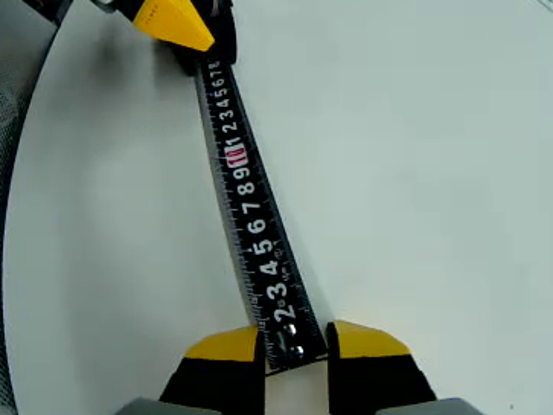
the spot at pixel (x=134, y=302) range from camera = 14.5 cm.
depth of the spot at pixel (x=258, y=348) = 9.3 cm.
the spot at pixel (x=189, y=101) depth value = 19.8 cm.
